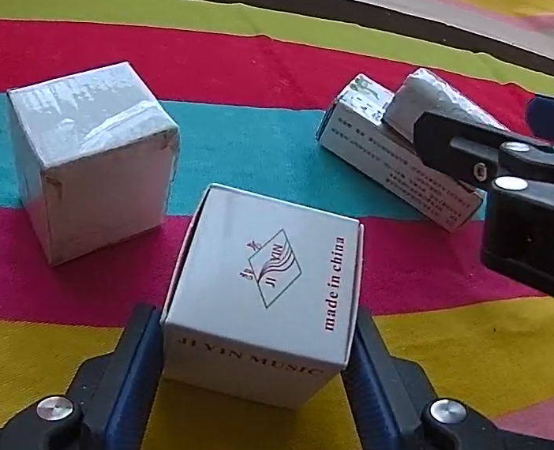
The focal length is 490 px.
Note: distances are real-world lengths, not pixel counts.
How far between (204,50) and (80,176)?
0.14 meters

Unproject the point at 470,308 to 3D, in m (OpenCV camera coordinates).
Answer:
(0.074, 0.032, 0.175)

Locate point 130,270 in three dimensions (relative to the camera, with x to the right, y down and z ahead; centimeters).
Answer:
(-4.5, 1.4, 14.6)

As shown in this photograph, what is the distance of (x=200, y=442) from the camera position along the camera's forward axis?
11.9 cm

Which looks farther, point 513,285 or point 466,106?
point 513,285

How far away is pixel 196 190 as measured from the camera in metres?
0.17

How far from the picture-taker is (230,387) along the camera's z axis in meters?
0.12

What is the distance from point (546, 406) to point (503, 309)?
0.143 ft

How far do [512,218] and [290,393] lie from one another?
2.67 inches

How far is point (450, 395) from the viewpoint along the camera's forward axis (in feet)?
0.49

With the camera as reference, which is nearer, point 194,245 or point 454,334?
point 194,245

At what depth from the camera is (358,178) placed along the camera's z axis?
202 millimetres

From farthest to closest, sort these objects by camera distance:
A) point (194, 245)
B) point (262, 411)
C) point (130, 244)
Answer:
point (130, 244) > point (262, 411) > point (194, 245)

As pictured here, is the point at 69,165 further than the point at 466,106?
No

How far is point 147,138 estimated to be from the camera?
0.12m

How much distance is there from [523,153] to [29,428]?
0.12 meters

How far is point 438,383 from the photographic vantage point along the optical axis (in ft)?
0.50

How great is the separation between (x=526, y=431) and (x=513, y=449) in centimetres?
9.6

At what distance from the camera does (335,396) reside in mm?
139

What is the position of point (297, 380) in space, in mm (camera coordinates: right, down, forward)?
(5, 36, 109)

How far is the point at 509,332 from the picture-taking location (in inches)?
6.78

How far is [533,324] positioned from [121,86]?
0.579 ft

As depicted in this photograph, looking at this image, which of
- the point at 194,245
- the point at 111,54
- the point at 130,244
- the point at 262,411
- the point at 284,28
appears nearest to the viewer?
the point at 194,245
